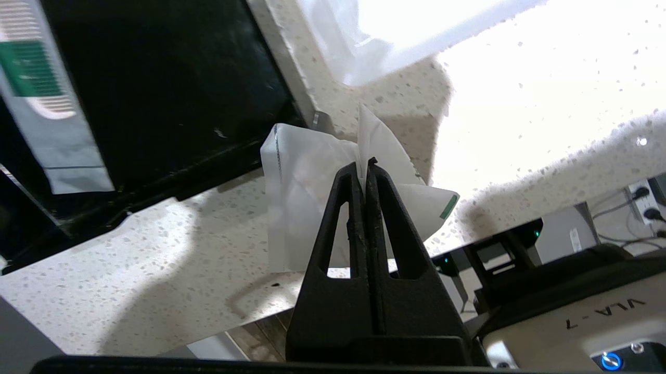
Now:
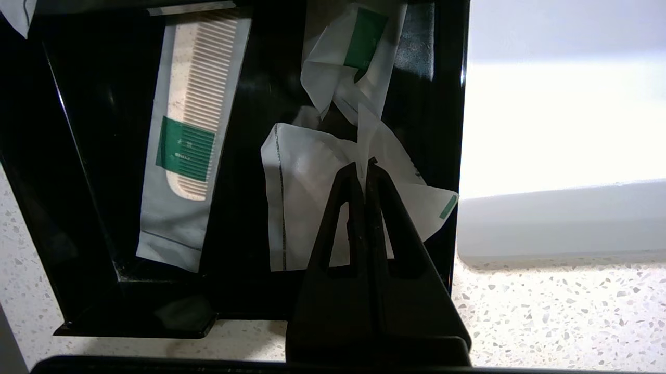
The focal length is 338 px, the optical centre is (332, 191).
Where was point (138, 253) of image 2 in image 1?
[55, 191]
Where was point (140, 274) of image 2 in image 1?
[71, 211]
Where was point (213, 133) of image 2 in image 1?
[40, 40]
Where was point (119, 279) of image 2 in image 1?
[57, 223]
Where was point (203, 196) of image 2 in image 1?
[71, 111]
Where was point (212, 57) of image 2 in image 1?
out of view
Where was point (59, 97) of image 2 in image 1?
out of view
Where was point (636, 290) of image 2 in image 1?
[522, 43]
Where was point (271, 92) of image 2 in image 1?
out of view
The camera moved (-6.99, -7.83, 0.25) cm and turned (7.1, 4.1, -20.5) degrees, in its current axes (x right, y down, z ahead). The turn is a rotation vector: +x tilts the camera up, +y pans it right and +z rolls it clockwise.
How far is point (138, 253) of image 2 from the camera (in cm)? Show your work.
Same point in image 1: (55, 191)
Lens distortion: small
Without the rotation = (55, 191) rotated by (-7.1, -4.1, 20.5) degrees = (27, 127)
Disparity in y = 127 - 253 = -126 px
Pixels from centre = 127 - 191 = -64 px
Depth = (focal length · move down - pixels from centre · move ahead) / disparity = (338 · (-7.83) - (-64) · 0.25) / (-126) = (-2646.54 - (-16)) / (-126) = -2630.54 / (-126) = 20.9 cm
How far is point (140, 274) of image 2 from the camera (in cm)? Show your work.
Same point in image 1: (71, 211)
Lens distortion: small
Without the rotation = (71, 211) rotated by (-7.1, -4.1, 20.5) degrees = (34, 152)
Disparity in y = 152 - 274 = -122 px
Pixels from centre = 152 - 191 = -39 px
Depth = (focal length · move down - pixels from centre · move ahead) / disparity = (338 · (-7.83) - (-39) · 0.25) / (-122) = (-2646.54 - (-9.75)) / (-122) = -2636.79 / (-122) = 21.6 cm
